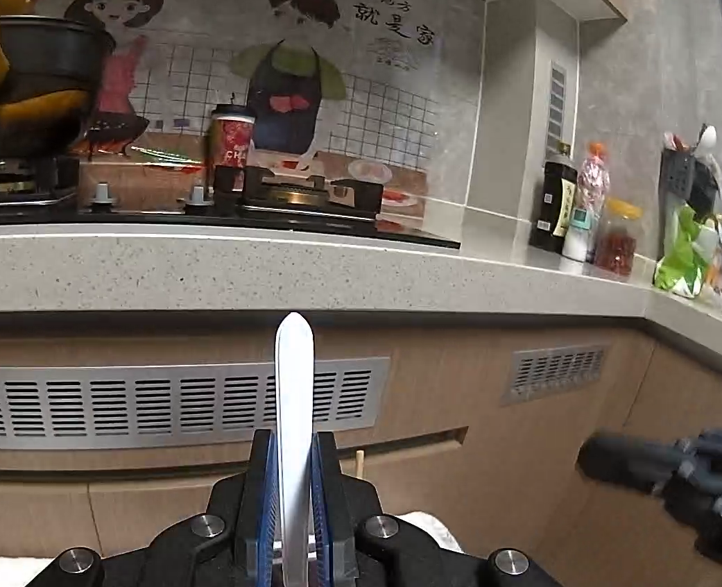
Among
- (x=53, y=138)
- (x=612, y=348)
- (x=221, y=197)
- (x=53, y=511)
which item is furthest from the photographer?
(x=612, y=348)

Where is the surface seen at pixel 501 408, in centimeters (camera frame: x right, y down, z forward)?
(19.1, 14.8, 53.5)

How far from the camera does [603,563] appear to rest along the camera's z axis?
0.65 meters

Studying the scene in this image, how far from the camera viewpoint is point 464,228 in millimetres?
1120

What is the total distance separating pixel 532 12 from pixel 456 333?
0.94 metres

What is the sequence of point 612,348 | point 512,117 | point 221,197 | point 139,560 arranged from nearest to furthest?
point 139,560 → point 221,197 → point 612,348 → point 512,117

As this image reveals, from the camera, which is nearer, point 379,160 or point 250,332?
point 250,332

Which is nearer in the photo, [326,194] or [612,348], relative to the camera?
[326,194]

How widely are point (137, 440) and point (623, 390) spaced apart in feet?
2.62

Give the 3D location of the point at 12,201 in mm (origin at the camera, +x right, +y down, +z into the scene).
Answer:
(-396, -119, 365)

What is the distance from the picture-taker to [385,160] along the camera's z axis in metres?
0.98

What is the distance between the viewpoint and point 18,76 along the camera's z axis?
0.29m

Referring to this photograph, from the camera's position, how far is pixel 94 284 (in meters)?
0.24

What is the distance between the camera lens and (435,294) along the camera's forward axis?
385 millimetres

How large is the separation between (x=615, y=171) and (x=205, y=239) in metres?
1.02

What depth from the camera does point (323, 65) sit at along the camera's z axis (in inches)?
33.17

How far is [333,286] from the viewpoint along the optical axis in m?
0.33

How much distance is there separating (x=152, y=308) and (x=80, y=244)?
0.223 feet

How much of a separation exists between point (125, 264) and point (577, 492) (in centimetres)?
90.5

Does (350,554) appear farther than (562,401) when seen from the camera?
No

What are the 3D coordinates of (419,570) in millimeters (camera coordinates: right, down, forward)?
(12, 48, 64)

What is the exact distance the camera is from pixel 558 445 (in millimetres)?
670

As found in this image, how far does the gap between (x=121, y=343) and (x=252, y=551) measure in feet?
0.89
